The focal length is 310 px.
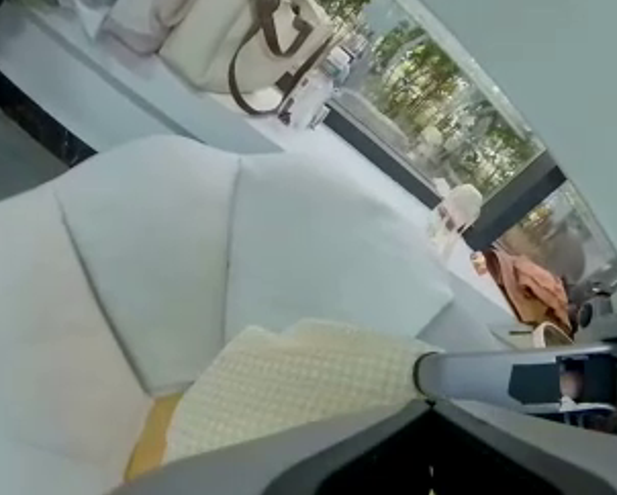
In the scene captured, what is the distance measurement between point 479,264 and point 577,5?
0.79m

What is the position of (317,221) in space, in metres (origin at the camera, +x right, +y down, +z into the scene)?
(0.015, -0.043, 0.536)

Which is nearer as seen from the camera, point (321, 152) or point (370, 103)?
point (321, 152)

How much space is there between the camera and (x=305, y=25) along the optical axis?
625mm

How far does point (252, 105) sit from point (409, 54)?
0.69 meters

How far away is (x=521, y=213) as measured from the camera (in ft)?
2.75

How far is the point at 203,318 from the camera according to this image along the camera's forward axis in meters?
0.46

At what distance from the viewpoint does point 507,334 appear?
2.733 ft

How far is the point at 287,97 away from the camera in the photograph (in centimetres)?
67.7

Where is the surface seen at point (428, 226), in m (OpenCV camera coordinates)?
(0.293, -0.055, 0.733)

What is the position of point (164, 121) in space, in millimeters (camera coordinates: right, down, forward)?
(-315, -257, 656)

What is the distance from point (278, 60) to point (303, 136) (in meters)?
0.18

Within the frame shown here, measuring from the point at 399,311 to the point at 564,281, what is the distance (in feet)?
3.00

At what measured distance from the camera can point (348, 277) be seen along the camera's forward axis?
21.46 inches

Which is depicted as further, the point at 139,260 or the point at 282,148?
the point at 282,148

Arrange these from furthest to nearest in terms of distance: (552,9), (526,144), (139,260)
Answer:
(526,144), (552,9), (139,260)

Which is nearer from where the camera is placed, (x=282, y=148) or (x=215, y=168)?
(x=215, y=168)

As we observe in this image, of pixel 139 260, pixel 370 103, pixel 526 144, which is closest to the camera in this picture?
pixel 139 260

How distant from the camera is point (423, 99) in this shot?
3.472 ft

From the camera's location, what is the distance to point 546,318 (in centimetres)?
80.6

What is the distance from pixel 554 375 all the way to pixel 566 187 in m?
1.04

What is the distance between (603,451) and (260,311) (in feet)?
1.60

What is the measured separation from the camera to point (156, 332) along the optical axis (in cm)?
40.9
